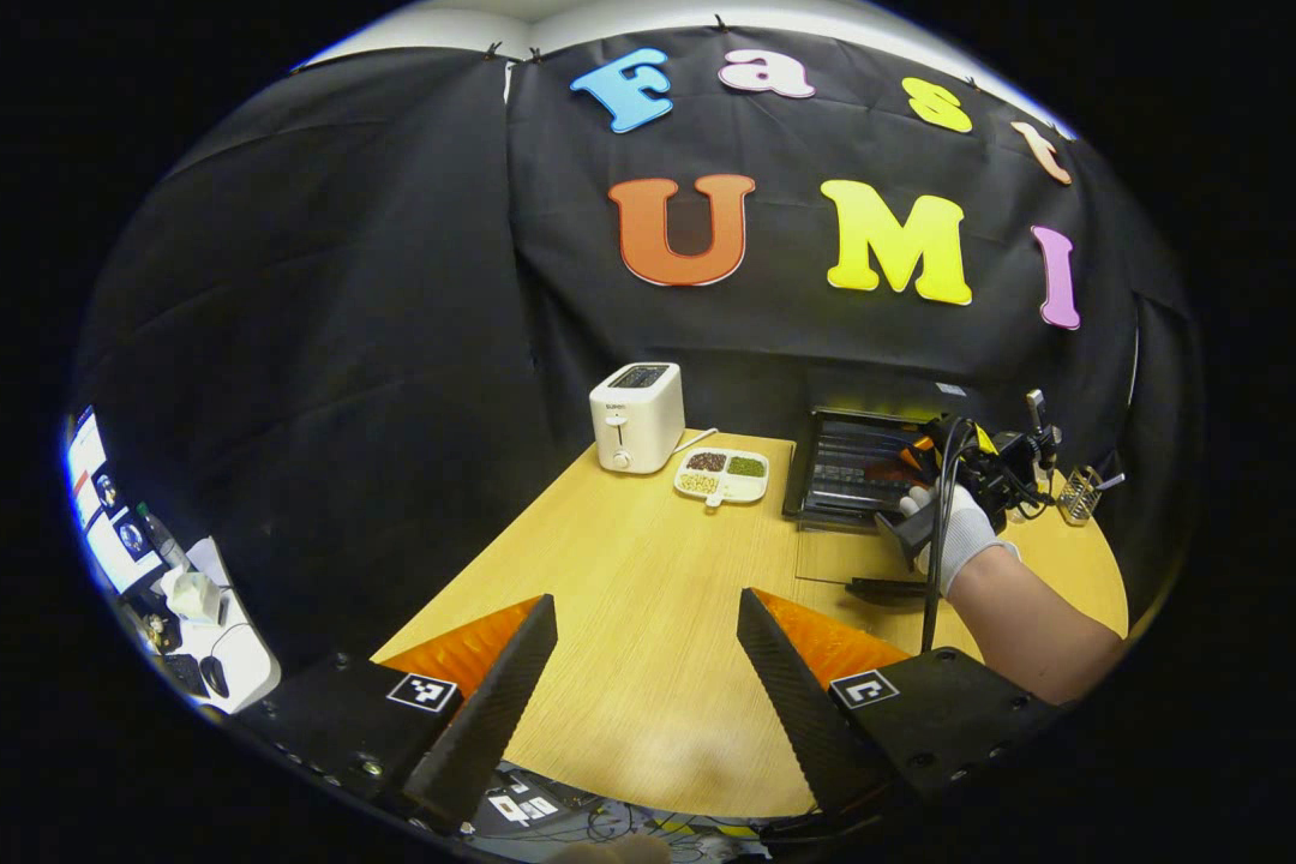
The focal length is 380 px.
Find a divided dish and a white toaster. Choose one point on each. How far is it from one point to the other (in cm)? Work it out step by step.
Divided dish: pixel (724, 474), depth: about 60.5 cm
White toaster: pixel (639, 417), depth: about 58.6 cm
Difference across the image: about 17.1 cm
Depth difference = 60.5 - 58.6 = 1.9 cm
Total distance = sqrt(difference across the image^2 + depth difference^2) = sqrt(17.1^2 + 1.9^2) = 17.2 cm
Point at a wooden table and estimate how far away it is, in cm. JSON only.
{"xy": [631, 564], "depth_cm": 45.5}
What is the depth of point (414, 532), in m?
0.74
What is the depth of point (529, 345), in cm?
81.0
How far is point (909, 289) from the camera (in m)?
0.56
